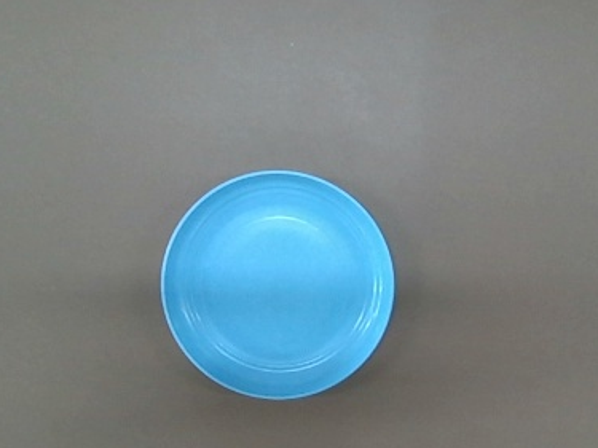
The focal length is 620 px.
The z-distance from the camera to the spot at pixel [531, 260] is 54.3 cm.
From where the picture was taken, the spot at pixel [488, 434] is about 55.5 cm away.
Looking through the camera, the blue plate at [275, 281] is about 53.7 cm away.
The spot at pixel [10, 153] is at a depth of 53.7 cm.
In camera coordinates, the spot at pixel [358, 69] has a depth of 53.1 cm.
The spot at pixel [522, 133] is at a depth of 53.5 cm.
